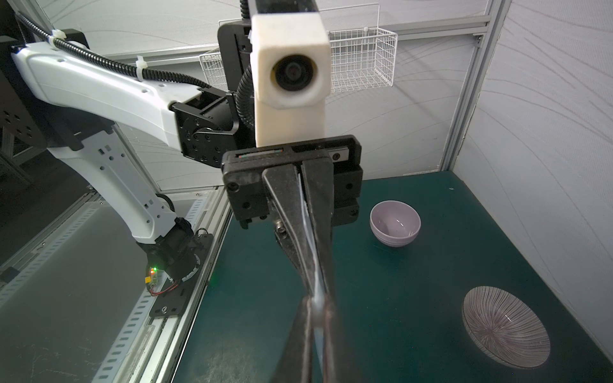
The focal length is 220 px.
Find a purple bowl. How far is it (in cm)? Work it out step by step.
Pixel: (395, 223)
Edges: (369, 223), (420, 223)
Size in pixels = 420 - 369 = 51 px
Actual size: about 12.3 cm
Depth = focal length * actual size / size in pixels = 220 * 12.3 / 51 = 53.1 cm
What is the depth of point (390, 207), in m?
0.579
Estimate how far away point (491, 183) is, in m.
0.596
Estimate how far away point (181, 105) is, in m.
0.225
